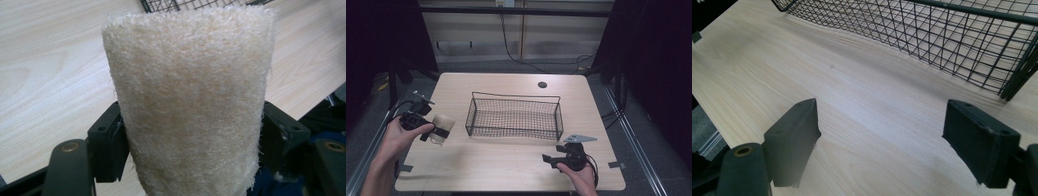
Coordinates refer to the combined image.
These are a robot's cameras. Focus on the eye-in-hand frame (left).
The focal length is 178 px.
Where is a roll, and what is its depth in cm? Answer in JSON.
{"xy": [189, 102], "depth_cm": 5.5}
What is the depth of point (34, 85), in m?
0.194
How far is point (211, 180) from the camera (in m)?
0.068
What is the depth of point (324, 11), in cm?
34.4
